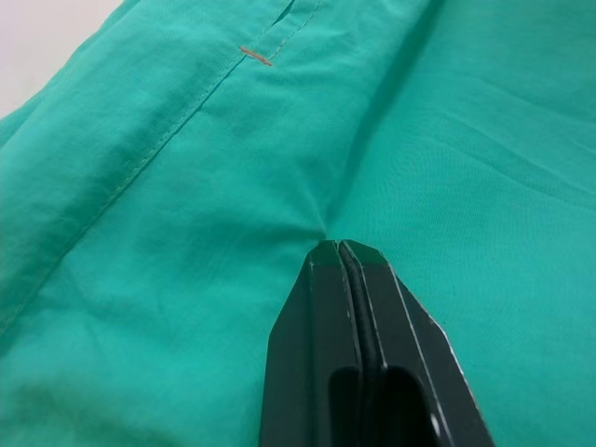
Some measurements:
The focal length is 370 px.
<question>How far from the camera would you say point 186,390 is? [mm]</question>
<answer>73</answer>
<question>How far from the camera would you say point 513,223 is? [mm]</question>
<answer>103</answer>
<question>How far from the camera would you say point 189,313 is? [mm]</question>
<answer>81</answer>
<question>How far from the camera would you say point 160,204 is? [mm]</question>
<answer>85</answer>
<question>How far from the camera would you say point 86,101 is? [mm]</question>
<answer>87</answer>
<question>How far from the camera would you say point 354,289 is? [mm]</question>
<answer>70</answer>
